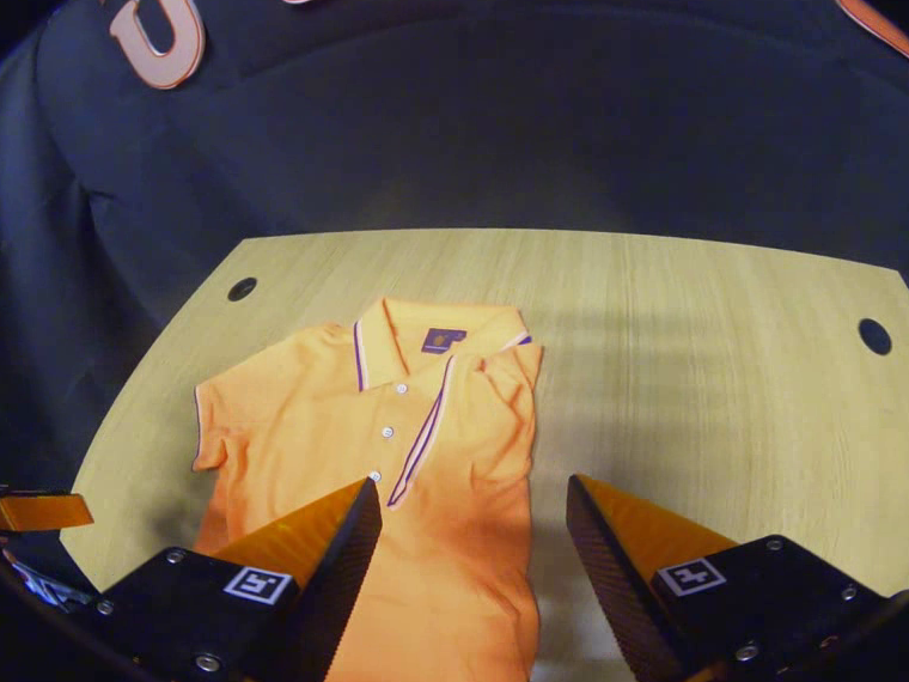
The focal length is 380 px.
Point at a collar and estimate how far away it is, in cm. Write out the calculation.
Location: (396, 318)
Edge pixels: (354, 342), (499, 350)
Apparent size = √((499 - 354)² + (350 - 342)²) = 145 px
Actual size ≈ 14.1 cm
Distance = focal length · actual size / apparent size = 380 · 14.1 / 145 = 37.0 cm
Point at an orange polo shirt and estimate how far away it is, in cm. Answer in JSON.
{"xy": [386, 399], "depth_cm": 32.0}
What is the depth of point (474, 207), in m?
0.442
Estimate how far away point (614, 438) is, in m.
0.250
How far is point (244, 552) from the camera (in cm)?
7.9
